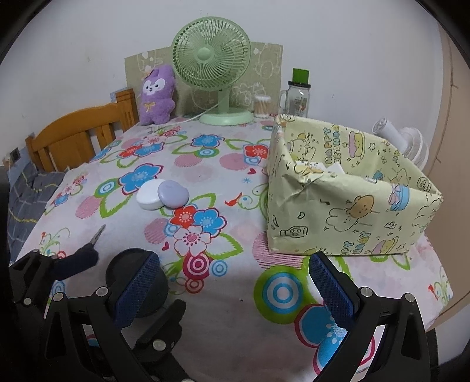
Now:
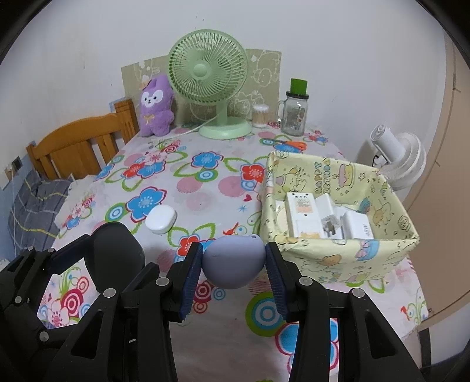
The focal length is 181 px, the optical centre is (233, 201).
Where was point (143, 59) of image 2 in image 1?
[147, 50]
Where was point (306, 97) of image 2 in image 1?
[308, 86]
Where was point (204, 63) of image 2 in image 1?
[208, 47]
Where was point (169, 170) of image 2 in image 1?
[167, 150]
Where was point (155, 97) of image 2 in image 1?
[156, 86]
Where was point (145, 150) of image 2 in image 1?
[144, 135]
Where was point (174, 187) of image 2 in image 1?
[172, 163]
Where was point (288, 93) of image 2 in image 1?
[290, 82]
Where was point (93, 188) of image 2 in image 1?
[87, 168]
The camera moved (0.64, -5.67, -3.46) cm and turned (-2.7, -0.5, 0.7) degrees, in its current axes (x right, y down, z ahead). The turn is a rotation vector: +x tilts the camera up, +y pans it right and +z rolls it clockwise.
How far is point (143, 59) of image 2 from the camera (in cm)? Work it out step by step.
In image 1: (147, 50)
Lens distortion: too large to triangulate
Estimated depth ≈ 44.6 cm
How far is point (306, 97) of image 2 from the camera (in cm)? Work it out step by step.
In image 1: (308, 86)
Lens distortion: too large to triangulate
Estimated depth ≈ 44.5 cm
